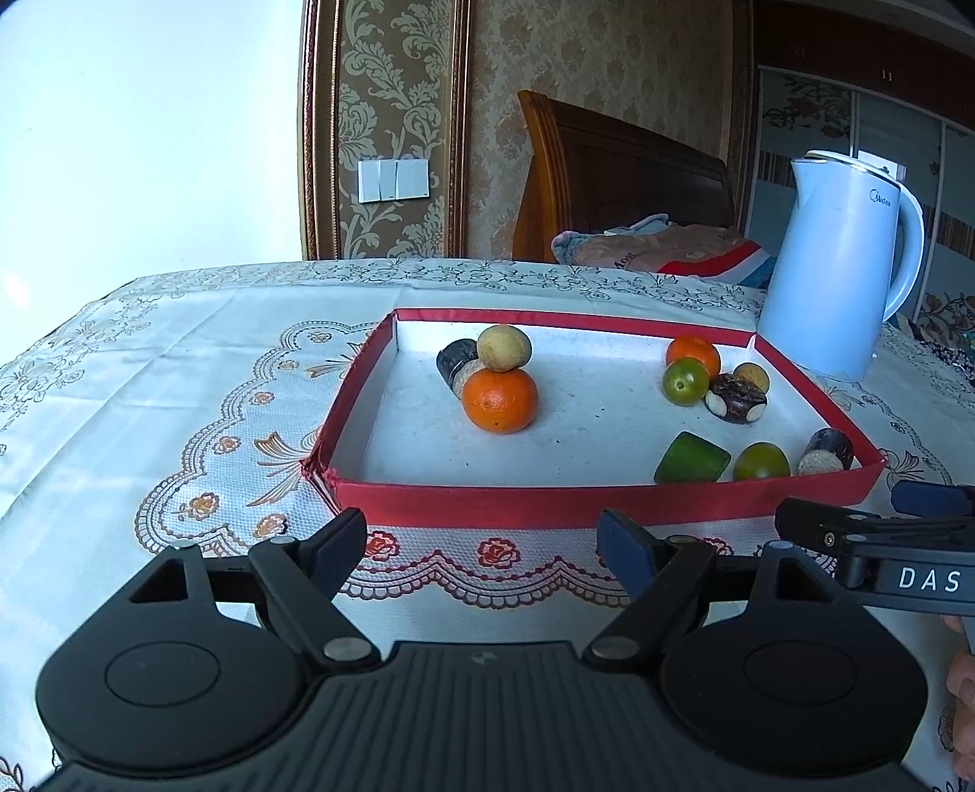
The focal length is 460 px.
Imagine arms parked at each side of the frame. Which arm, right or left, would need to stretch more to reach the pale blue kettle seen at (830, 298)? Answer: Left.
The arm nudges the pale blue kettle seen at (830, 298) directly toward the orange seen at (499, 403). In which image direction does the pale blue kettle seen at (830, 298) move, right or left? Answer: Left.
